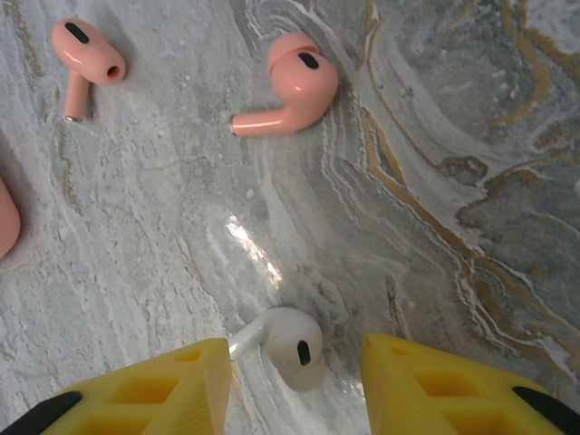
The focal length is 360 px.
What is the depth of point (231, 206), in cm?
10.7
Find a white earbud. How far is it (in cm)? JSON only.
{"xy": [292, 348], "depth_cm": 8.7}
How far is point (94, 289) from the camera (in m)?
0.134
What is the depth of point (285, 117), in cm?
9.0
